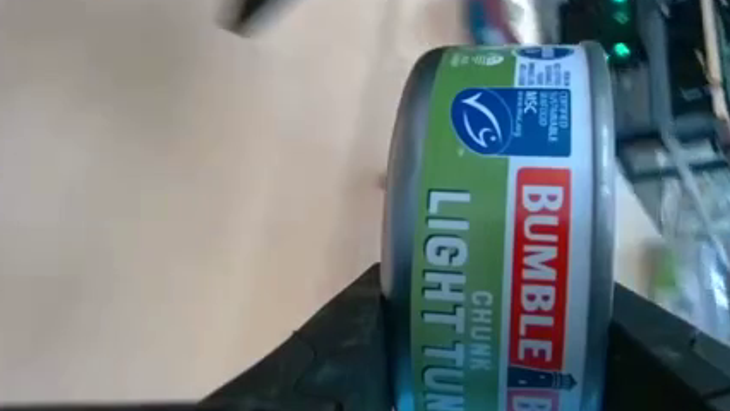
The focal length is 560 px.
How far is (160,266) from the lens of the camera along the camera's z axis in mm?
248

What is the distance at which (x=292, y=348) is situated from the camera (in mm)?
72

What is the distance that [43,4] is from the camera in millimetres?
224

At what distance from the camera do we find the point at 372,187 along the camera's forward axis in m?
0.370

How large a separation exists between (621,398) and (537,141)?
0.037 m

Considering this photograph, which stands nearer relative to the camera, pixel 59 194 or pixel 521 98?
pixel 521 98

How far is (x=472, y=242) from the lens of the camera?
79 millimetres

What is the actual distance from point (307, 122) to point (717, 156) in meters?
3.459

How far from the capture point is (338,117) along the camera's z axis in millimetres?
352

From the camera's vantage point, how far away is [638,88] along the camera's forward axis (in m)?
3.178

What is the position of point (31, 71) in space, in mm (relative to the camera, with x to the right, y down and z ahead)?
(-124, -50, 218)

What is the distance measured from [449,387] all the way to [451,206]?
0.028 metres

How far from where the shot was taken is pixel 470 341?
8.1 centimetres

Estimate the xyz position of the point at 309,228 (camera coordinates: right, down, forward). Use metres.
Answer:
(-0.031, 0.013, 0.320)

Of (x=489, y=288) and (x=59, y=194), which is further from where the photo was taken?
(x=59, y=194)

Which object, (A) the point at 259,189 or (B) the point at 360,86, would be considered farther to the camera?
(B) the point at 360,86

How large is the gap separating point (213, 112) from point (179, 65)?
0.086 feet

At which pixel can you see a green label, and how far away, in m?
(496, 237), 0.078 m
